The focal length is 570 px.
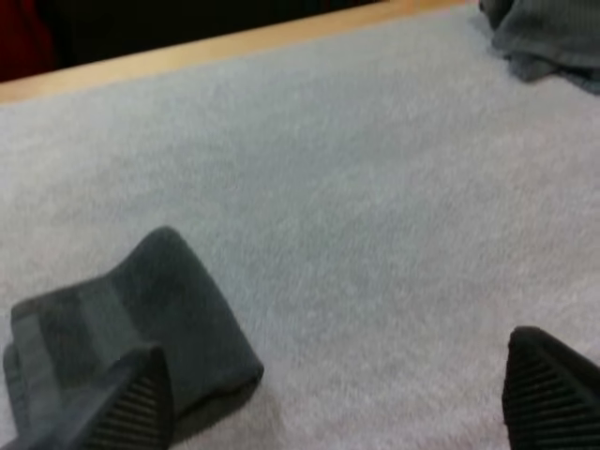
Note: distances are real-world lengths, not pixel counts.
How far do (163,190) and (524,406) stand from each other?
0.45 meters

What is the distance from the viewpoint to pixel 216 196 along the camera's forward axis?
1.625ft

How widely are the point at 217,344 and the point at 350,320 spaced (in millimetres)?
100

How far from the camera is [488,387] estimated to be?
0.35 meters

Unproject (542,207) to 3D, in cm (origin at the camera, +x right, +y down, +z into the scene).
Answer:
(18.2, -2.2, 45.5)

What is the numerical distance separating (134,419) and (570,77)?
0.59 meters

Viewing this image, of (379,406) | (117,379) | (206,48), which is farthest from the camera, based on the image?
(206,48)

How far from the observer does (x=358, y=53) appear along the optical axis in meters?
0.64

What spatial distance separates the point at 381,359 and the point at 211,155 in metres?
0.26

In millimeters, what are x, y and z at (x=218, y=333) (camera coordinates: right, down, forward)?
(-56, 59, 345)

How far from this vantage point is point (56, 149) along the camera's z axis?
559 mm

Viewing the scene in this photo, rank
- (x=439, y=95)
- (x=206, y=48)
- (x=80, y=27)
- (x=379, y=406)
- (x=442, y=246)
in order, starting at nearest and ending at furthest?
(x=379, y=406) < (x=442, y=246) < (x=439, y=95) < (x=206, y=48) < (x=80, y=27)

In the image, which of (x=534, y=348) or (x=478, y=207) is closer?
(x=534, y=348)

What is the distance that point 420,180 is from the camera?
1.602 ft

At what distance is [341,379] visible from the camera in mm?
366

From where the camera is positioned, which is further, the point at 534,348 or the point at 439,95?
the point at 439,95

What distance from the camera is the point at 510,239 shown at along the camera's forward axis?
0.43m

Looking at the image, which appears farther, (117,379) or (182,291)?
(182,291)

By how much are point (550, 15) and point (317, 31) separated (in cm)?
25.6

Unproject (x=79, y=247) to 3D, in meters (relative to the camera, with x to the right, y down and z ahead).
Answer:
(-0.188, 0.010, 0.466)

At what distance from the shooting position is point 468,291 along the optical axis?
1.331ft

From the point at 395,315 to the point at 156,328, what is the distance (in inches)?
6.29

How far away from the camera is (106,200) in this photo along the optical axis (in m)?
0.50
